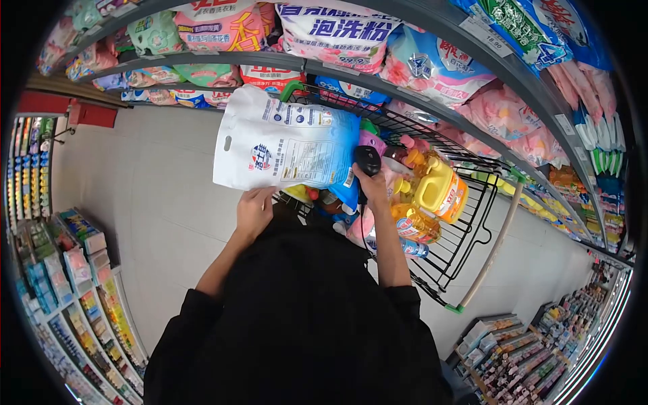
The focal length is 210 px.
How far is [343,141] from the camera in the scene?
0.53m

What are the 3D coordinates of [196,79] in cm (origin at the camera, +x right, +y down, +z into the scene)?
(-54.9, -50.9, 65.3)

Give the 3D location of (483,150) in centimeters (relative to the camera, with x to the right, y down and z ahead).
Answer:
(67.2, -20.6, 67.7)

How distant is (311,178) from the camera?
0.51 metres

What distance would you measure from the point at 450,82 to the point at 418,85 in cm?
8.4

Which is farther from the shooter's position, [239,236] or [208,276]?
[239,236]

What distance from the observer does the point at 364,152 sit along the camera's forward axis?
1.692ft

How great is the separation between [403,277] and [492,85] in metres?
0.54

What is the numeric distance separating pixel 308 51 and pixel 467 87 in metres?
0.41

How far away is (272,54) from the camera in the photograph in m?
0.47

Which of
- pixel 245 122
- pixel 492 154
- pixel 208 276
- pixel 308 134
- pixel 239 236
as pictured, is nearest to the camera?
pixel 208 276

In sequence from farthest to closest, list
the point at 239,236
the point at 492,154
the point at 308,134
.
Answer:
the point at 492,154, the point at 308,134, the point at 239,236

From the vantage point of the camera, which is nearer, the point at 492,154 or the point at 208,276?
the point at 208,276

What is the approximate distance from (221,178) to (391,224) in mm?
426

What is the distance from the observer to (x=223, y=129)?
0.45 metres

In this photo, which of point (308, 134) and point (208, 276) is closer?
point (208, 276)

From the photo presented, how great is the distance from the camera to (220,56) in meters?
0.46

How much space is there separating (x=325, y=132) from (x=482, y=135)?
575 mm

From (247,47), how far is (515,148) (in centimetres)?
91.0

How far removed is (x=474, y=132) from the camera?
582 millimetres

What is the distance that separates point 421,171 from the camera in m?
0.62

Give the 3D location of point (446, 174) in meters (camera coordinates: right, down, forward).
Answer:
(0.350, -0.070, 0.525)

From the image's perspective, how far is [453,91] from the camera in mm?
396
